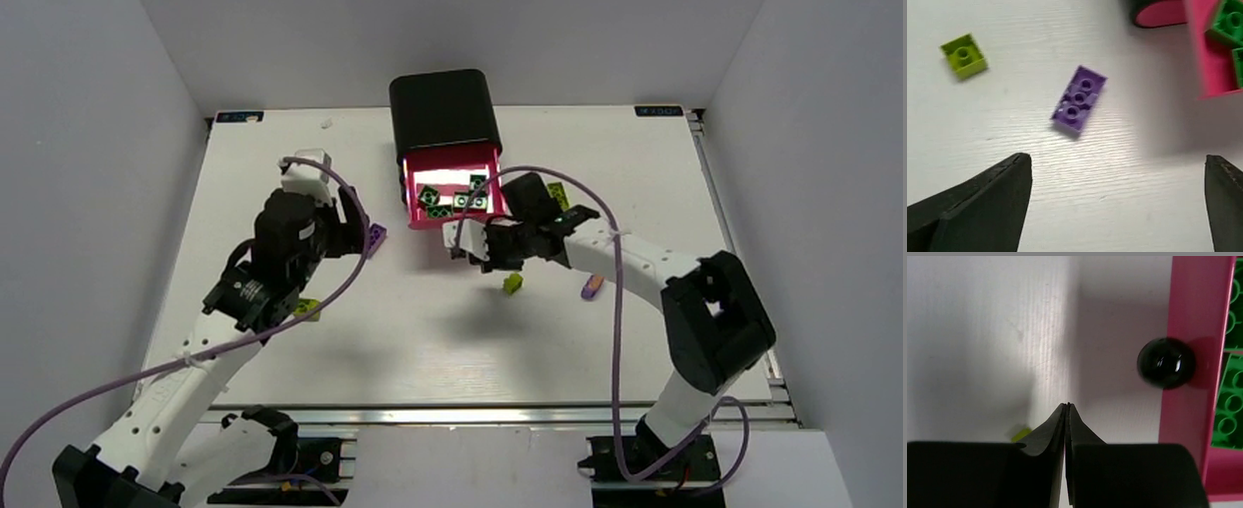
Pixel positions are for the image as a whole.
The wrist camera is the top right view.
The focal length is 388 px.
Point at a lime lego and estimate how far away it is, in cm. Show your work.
Location: (965, 55)
Opposite edges: (955, 40), (973, 76)
Apparent size = √((973 - 955)² + (76 - 40)²) = 40 px
Real size ≈ 3.8 cm
Depth = focal length · real size / apparent size = 388 · 3.8 / 40 = 36.9 cm
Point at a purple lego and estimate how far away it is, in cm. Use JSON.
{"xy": [1080, 98], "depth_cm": 39.0}
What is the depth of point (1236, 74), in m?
0.304
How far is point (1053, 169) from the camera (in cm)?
37.8
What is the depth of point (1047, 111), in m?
0.393
